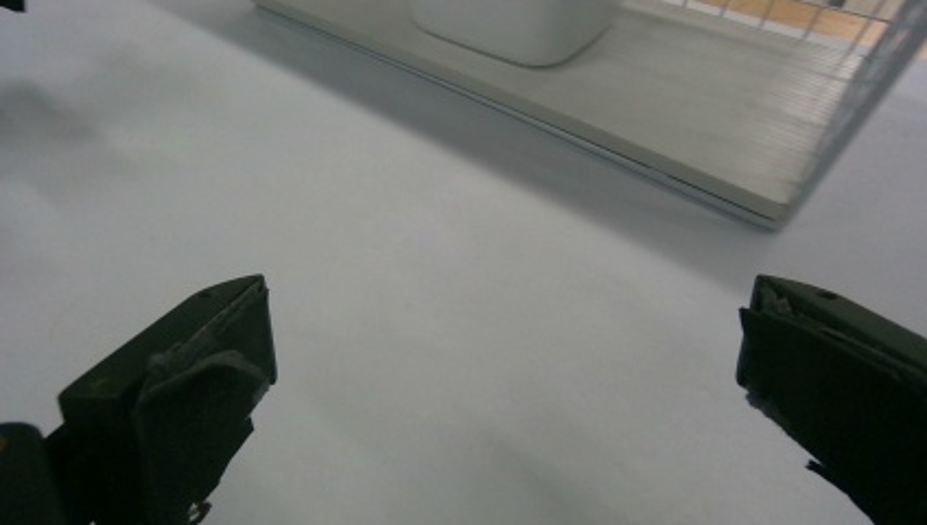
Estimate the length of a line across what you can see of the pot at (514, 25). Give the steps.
Physical span ≈ 10.6 cm
Opposite edges: (429, 33), (602, 33)
Span in pixels = 602 − 429 = 173 px
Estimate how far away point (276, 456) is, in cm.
16.3
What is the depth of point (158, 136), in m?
0.28
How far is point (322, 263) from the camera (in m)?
0.21
